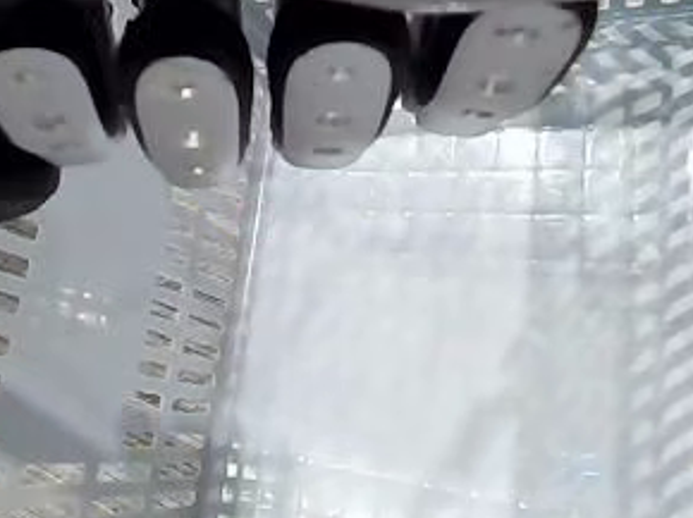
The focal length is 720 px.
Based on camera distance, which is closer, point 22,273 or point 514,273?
point 22,273

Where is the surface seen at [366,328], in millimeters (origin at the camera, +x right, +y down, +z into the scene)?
(8, 32, 357)

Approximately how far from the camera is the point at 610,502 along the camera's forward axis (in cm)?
32.4

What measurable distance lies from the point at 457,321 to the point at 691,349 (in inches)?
3.42

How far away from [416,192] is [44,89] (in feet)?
0.97

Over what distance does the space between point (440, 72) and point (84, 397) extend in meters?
0.23

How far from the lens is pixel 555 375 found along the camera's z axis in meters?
0.34

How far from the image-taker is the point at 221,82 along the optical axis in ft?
0.27

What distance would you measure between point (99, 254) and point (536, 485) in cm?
20.2

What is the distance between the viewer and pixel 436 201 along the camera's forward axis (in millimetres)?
362

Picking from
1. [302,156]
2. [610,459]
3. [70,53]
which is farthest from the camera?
[610,459]

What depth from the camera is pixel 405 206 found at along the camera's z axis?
365mm

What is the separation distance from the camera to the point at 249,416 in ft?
1.18

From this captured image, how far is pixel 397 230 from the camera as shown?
36.3 centimetres

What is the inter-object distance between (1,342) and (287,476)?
16.7cm

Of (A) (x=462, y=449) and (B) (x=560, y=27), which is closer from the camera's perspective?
(B) (x=560, y=27)

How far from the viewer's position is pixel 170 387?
32.6cm

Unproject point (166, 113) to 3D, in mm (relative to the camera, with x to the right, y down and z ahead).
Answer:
(-22, -18, 86)

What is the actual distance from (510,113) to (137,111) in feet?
0.16

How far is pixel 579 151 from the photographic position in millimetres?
353

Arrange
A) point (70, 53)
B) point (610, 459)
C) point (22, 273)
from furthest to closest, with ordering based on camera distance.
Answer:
point (610, 459) → point (22, 273) → point (70, 53)

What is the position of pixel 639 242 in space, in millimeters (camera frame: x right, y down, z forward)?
(119, -9, 339)

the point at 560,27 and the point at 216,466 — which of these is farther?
the point at 216,466
